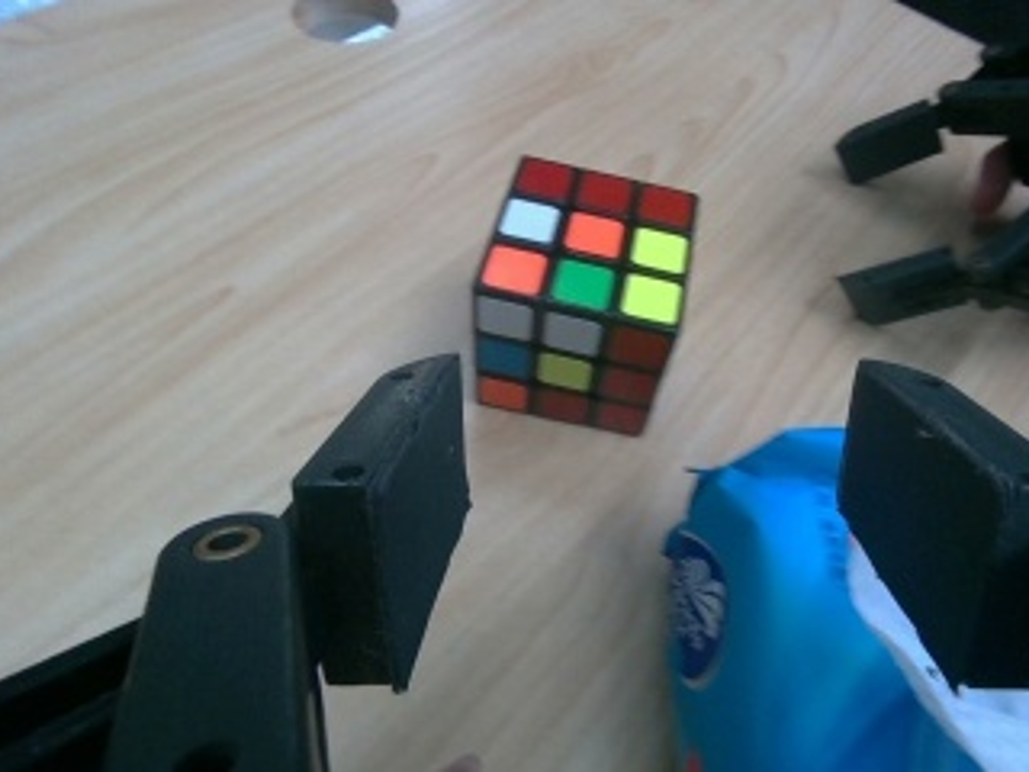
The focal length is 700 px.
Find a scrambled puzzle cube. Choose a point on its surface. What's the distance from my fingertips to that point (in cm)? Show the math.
Where the fingertips would meet: pixel (651, 433), depth ≈ 11.4 cm
Scrambled puzzle cube: pixel (580, 287), depth ≈ 18.4 cm
Ahead = object depth - fingertip depth = 18.4 - 11.4 = 7.0 cm
Right of the fingertips ≈ -1.3 cm
Down from the fingertips ≈ -3.4 cm
Straight-line distance = sqrt(ahead^2 + right^2 + down^2) = sqrt(7.0^2 + (-1.3)^2 + (-3.4)^2) = 7.9 cm
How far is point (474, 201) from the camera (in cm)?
27.6
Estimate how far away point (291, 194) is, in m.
0.27
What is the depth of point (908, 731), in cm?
12.5
